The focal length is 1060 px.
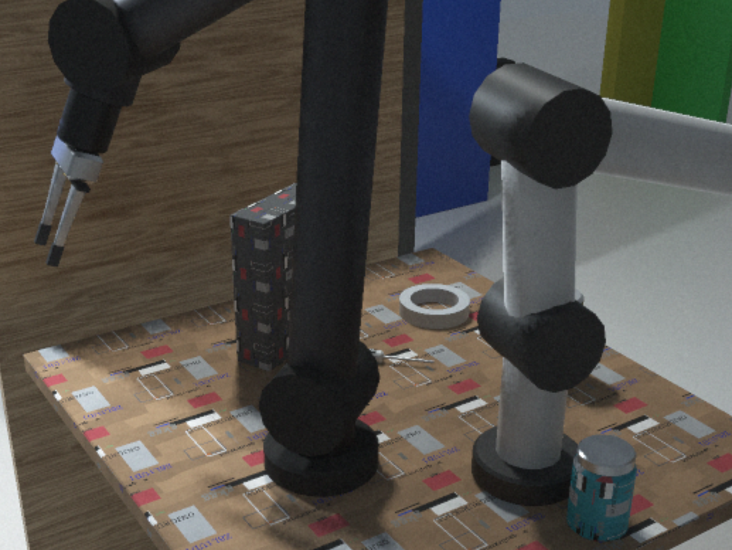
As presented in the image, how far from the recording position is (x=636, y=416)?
1395 millimetres

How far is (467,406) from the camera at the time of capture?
1.41 meters

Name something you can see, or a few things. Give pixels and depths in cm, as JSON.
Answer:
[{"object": "jar", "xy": [602, 488], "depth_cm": 112.3}]

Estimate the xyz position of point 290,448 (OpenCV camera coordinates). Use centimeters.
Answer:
(-8.7, 20.0, 121.9)

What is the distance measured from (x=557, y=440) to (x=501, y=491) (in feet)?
0.28

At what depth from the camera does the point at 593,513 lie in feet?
3.74

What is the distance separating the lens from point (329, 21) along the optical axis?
1.02 m

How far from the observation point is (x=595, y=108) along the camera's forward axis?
1034 mm

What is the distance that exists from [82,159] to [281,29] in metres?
0.57

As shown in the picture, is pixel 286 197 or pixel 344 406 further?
pixel 286 197

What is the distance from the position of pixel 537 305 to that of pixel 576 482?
19.8 centimetres

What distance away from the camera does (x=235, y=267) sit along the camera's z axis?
4.762ft

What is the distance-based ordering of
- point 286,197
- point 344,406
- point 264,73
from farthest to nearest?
point 264,73 > point 286,197 > point 344,406

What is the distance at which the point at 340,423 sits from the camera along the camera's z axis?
1179mm

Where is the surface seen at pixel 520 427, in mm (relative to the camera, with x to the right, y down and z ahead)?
(176, 173, 1205)

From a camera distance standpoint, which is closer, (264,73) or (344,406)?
(344,406)

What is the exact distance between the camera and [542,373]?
1.14 m

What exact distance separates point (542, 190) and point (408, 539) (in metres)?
0.41
